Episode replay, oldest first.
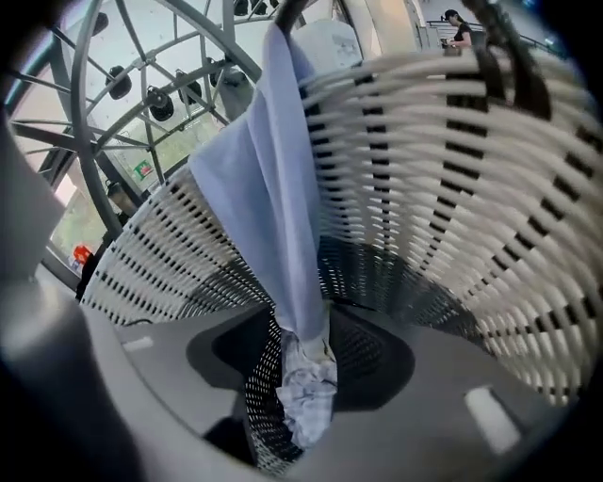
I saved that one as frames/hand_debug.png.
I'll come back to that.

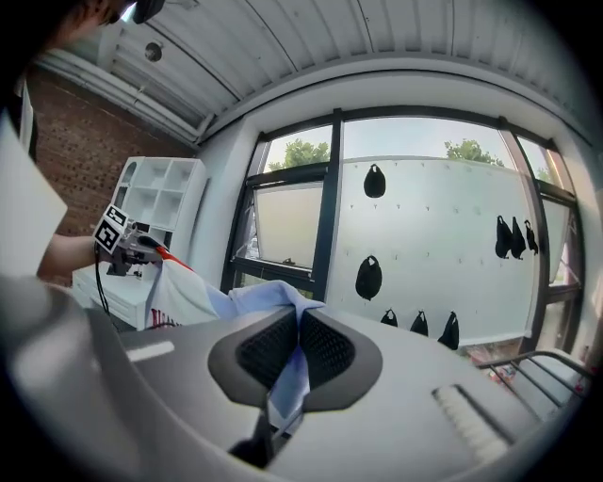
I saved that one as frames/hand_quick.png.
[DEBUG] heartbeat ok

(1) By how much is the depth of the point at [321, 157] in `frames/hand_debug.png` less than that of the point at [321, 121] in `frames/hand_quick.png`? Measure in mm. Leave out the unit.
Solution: 1075
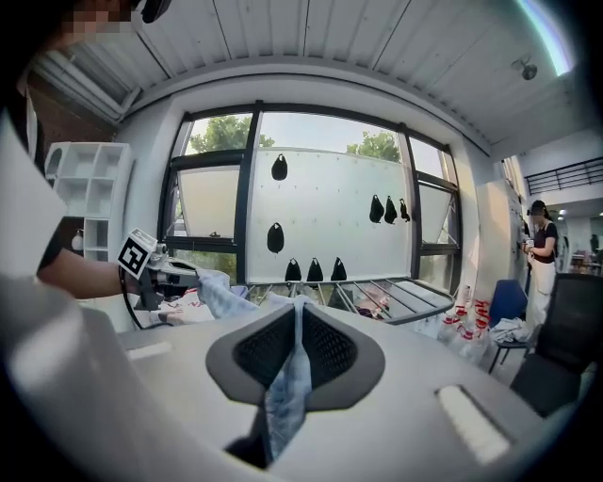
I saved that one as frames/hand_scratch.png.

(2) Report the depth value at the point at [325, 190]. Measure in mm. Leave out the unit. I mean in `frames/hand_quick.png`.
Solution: 946
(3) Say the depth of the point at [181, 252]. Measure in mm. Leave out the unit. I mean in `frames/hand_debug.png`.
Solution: 160
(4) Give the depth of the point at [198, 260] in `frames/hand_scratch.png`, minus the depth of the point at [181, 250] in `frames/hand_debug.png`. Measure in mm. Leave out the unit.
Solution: 1057
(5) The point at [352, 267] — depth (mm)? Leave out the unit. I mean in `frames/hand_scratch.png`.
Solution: 1277
